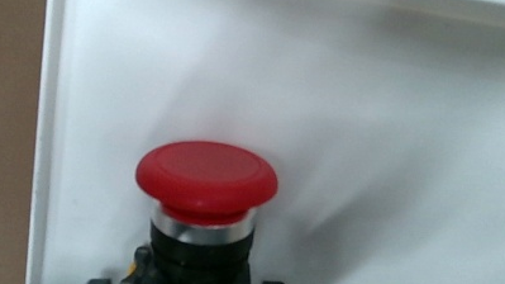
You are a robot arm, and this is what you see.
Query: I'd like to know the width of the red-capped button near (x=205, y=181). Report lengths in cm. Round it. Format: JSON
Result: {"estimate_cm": 4}
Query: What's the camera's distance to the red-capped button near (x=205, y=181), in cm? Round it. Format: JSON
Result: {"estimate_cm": 13}
